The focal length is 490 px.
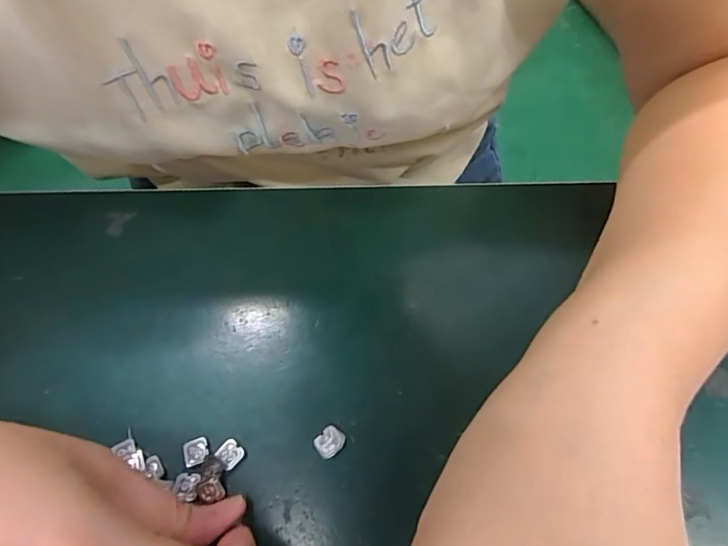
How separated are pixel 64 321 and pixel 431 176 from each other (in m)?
0.245

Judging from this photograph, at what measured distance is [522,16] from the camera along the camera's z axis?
228 mm

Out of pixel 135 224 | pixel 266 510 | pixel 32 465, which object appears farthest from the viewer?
pixel 135 224

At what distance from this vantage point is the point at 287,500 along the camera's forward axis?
19.9 centimetres

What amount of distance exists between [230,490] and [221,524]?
0.015 m

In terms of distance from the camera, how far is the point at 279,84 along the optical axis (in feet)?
0.734

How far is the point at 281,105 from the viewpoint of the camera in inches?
9.21

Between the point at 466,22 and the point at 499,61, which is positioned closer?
the point at 466,22

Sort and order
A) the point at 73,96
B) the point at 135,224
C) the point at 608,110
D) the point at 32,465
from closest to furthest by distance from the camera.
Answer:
the point at 32,465 < the point at 73,96 < the point at 135,224 < the point at 608,110

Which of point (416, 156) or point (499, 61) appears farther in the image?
point (416, 156)

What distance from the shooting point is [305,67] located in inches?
8.53

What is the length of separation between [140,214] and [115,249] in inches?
0.93

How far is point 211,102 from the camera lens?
23.8cm

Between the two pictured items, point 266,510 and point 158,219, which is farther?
point 158,219

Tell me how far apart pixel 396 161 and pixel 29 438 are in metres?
0.241

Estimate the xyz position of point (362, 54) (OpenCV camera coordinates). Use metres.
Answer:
(0.000, -0.090, 0.201)

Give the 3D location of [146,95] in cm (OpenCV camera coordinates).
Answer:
(-9.7, -8.0, 22.6)

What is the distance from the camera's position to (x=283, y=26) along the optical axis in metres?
0.207

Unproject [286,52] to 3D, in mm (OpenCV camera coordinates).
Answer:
(-33, -96, 214)

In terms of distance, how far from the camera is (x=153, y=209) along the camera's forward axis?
273mm

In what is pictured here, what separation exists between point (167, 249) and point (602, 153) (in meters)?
1.085

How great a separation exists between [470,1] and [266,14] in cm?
8.5

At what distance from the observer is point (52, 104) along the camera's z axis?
0.745 ft
